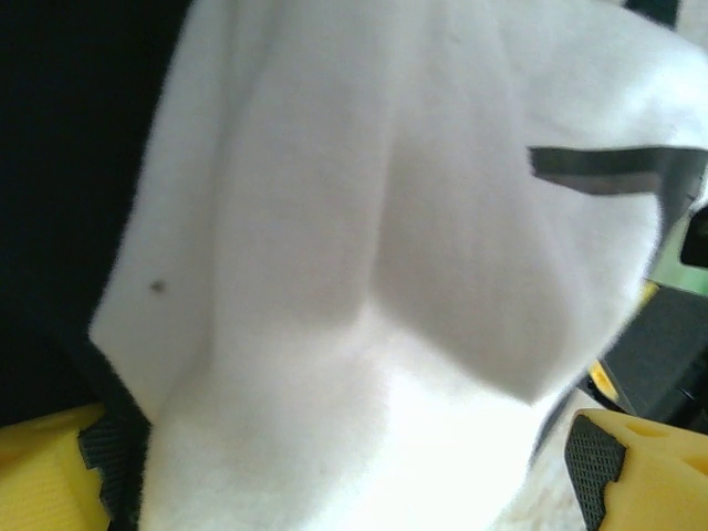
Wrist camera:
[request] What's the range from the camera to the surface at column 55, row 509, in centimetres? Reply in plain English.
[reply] The distance from the camera to the surface at column 55, row 509 is 7 centimetres.
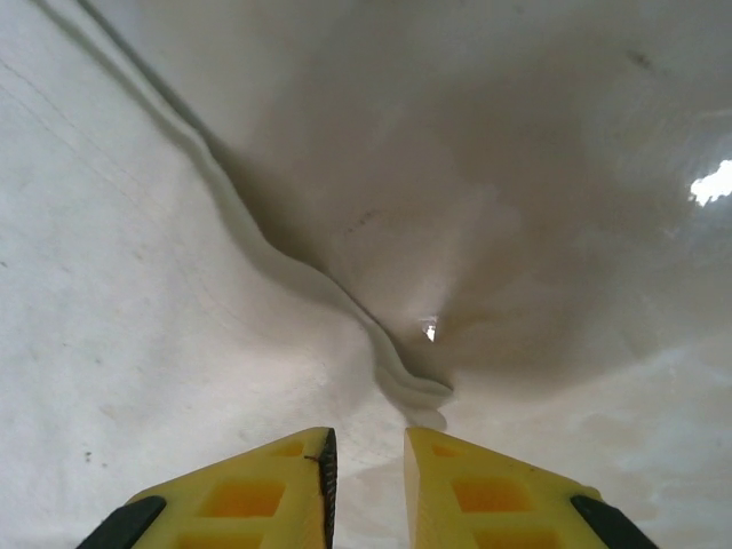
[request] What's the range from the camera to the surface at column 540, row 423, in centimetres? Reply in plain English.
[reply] The distance from the camera to the surface at column 540, row 423 is 10 centimetres.
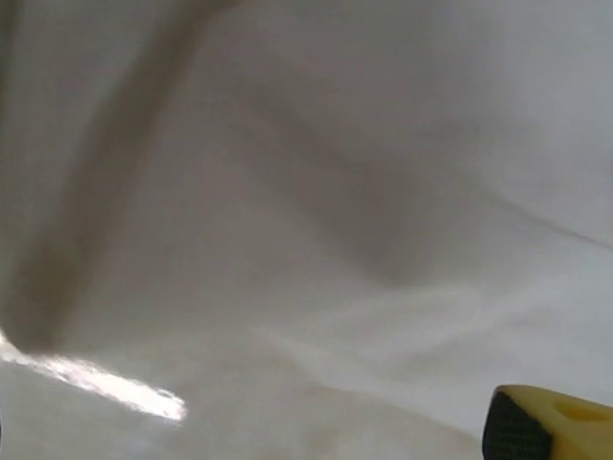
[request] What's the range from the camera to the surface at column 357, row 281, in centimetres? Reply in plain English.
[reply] The distance from the camera to the surface at column 357, row 281 is 16 centimetres.
